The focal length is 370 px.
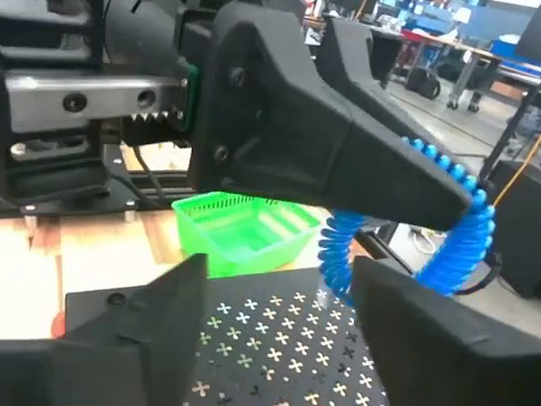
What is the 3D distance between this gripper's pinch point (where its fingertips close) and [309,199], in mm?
21

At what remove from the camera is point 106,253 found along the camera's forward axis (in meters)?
0.40

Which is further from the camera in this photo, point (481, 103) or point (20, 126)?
point (481, 103)

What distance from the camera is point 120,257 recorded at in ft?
1.30

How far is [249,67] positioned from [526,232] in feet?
7.61

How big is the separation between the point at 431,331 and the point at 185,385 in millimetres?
56

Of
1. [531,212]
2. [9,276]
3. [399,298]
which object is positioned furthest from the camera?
[531,212]

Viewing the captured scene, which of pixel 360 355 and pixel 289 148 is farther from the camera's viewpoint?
pixel 360 355

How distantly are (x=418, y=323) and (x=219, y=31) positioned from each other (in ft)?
0.29

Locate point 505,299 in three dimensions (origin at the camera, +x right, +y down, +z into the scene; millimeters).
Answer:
(1253, 515, 1997)

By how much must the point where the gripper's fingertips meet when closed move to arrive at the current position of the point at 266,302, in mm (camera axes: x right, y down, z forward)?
(-8, 38, 98)

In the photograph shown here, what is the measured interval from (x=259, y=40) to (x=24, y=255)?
1.229 ft

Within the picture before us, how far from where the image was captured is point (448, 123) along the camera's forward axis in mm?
4746

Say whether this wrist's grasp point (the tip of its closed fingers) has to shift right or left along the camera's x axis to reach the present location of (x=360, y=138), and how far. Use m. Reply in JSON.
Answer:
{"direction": "right", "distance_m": 0.018}

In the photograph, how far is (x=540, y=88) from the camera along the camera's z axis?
2429mm

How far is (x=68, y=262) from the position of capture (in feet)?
1.21

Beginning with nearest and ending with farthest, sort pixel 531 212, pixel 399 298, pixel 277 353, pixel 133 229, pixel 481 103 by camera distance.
pixel 399 298 < pixel 277 353 < pixel 133 229 < pixel 531 212 < pixel 481 103

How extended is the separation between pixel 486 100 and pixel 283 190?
21.207 feet

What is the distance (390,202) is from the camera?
100mm

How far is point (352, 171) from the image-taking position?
101 millimetres

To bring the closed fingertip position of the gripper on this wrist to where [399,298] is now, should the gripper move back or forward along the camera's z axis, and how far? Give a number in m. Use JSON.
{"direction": "back", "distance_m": 0.030}

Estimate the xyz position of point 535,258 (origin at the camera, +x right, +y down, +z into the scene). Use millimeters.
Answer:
(1375, 290, 1948)

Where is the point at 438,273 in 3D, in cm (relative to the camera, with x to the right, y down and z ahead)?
(4.6, 1.9, 10.2)

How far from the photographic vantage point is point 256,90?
0.11 metres

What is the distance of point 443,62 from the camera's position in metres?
5.53

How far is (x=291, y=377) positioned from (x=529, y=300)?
2386mm

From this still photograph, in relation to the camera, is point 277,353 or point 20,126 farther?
point 277,353
